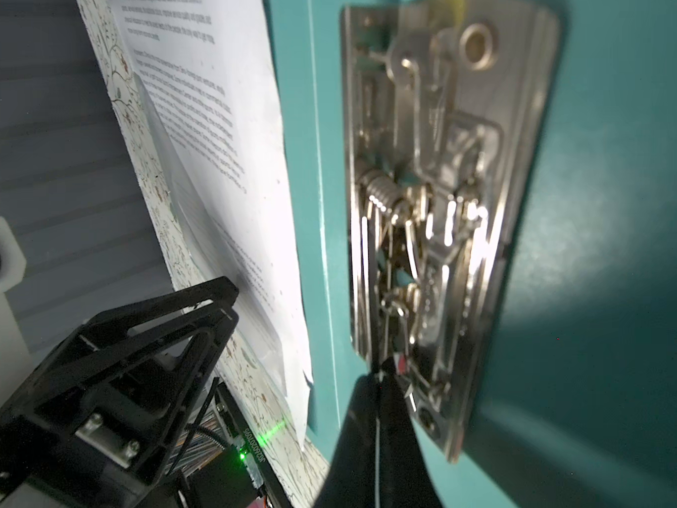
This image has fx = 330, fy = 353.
Left/right offset of the silver metal clip seen at column 432, row 288 with respect to the end effector in cm? Answer in a sentence.
=> Measured left/right from the fingertips, the silver metal clip seen at column 432, row 288 sits 1.2 cm to the right.
In the wrist-mounted camera's frame, is an up or a down shift needed to point at the silver metal clip seen at column 432, row 288? Answer in a sentence.
=> As shown by the wrist cam, the gripper reaches the silver metal clip seen at column 432, row 288 in aim by moving up.
